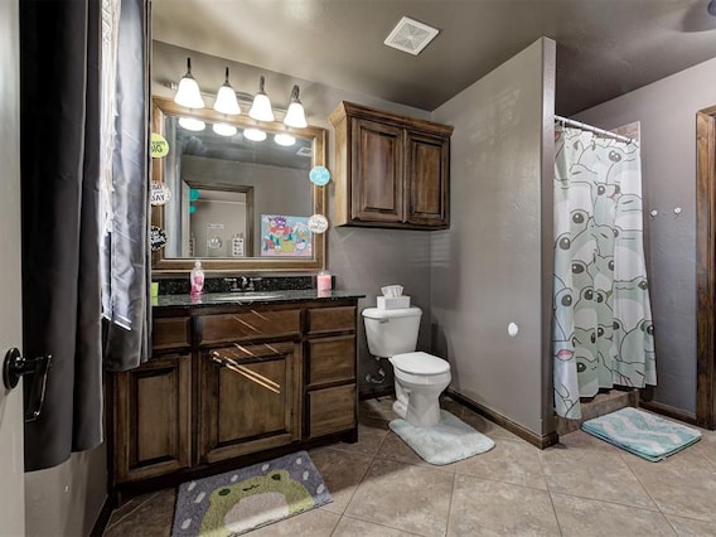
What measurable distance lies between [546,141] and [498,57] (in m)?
0.66

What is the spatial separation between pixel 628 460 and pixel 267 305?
6.89 ft

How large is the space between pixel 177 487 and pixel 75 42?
1.79 metres

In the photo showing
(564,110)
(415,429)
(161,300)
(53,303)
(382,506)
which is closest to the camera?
(53,303)

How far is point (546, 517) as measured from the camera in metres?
1.41

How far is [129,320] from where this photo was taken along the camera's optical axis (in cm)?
126

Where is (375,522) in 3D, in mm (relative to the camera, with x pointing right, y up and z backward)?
(74, -1051, -1420)

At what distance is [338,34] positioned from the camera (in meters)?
1.96

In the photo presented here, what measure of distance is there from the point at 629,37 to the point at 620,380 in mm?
2197

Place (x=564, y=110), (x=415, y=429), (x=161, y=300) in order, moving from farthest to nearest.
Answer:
(x=564, y=110) > (x=415, y=429) > (x=161, y=300)

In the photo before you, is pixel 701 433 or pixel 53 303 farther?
pixel 701 433

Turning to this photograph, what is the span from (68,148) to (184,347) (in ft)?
3.54

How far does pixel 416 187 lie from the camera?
2545 mm

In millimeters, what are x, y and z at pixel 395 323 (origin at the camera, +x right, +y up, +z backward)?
(263, -379, -2369)

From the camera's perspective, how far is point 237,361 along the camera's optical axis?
176 centimetres

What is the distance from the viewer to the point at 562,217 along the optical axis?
2060 mm

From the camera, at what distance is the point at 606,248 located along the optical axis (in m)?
2.29

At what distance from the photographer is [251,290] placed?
2293 millimetres

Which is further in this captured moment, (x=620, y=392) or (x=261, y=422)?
(x=620, y=392)

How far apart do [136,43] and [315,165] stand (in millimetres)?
1301

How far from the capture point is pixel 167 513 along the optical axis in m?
1.52

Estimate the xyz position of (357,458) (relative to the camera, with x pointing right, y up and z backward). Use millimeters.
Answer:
(1, -1041, -1889)
